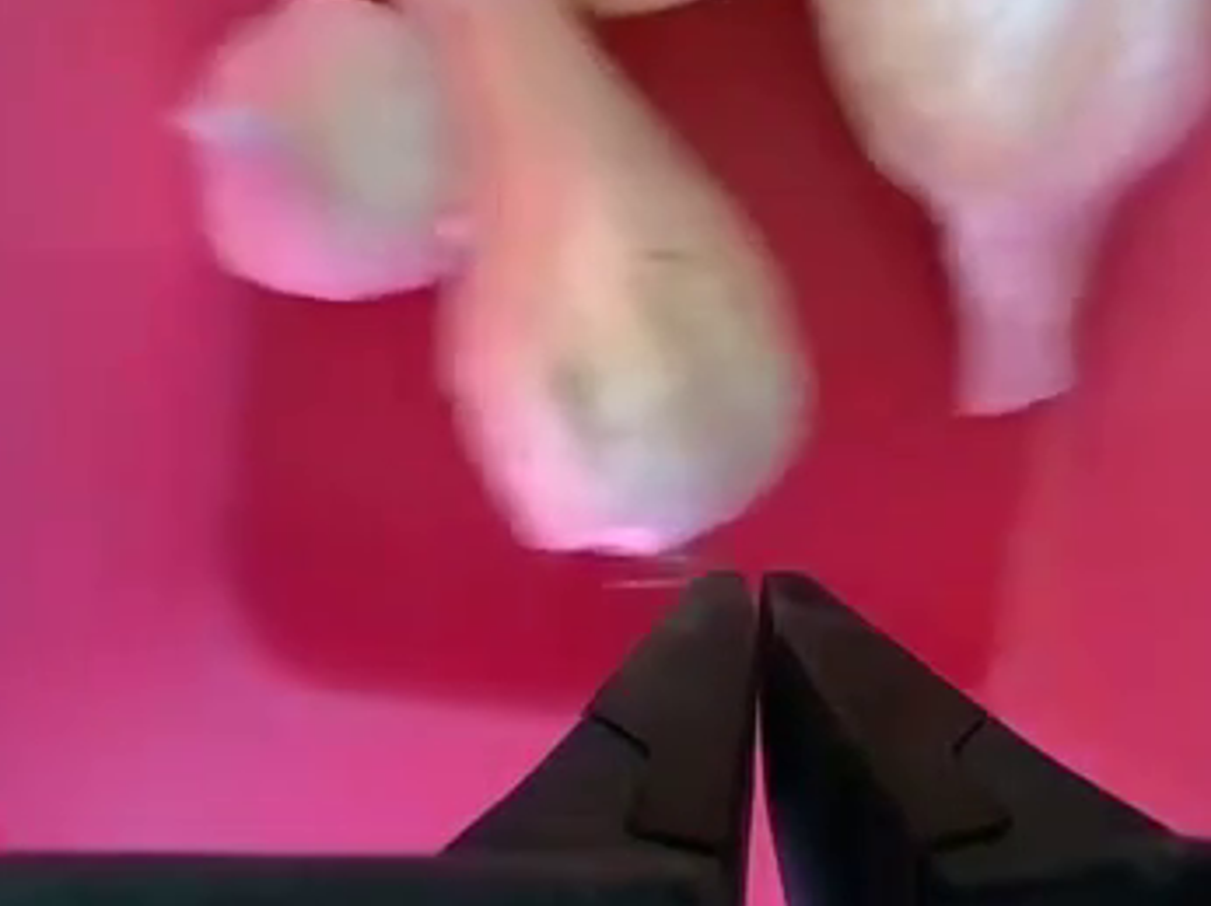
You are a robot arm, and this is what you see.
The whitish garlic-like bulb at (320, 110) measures 2.8 cm across.
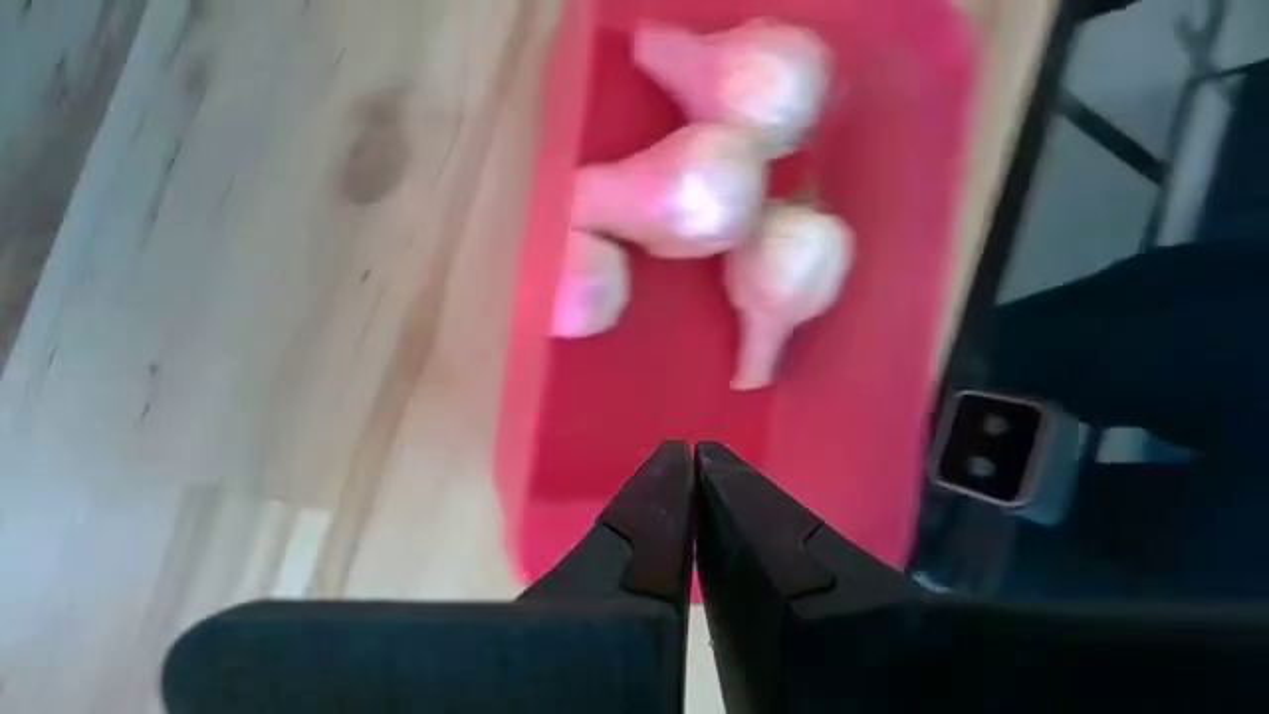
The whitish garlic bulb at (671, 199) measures 3.7 cm across.
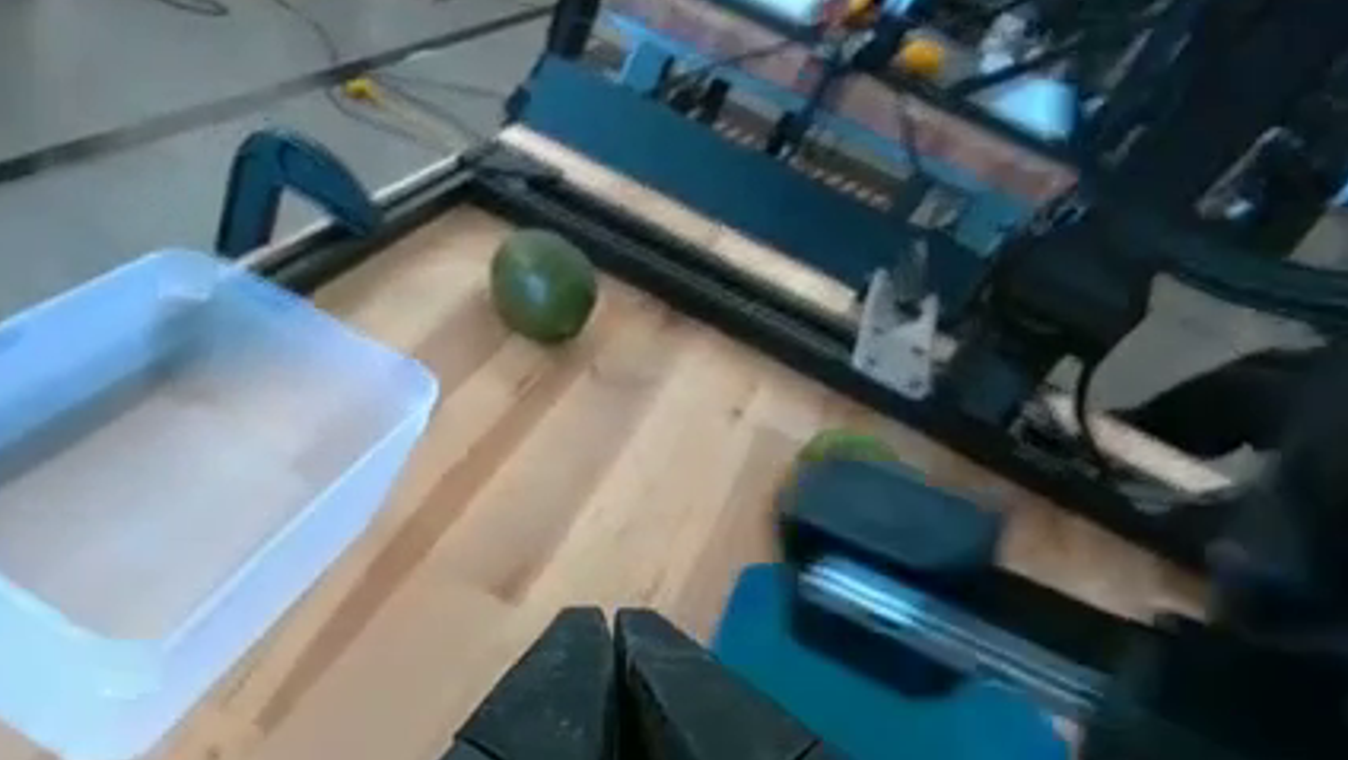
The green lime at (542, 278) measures 5.9 cm across.
